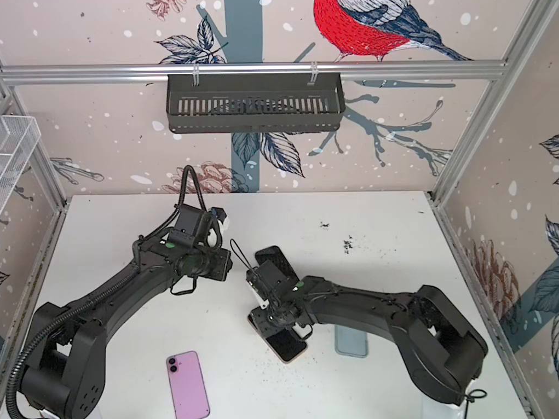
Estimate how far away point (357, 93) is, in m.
1.020
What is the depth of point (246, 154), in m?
1.172
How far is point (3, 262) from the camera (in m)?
1.002
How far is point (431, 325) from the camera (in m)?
0.561
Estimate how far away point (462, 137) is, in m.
1.100
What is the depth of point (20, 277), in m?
1.091
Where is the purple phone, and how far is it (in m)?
(189, 397), 0.855 m
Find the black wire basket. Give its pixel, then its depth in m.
(194, 105), 0.958 m
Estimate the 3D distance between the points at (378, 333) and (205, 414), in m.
0.446
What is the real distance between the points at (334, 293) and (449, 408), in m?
0.215
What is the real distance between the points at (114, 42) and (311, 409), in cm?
92.9
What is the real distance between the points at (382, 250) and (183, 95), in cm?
67.4
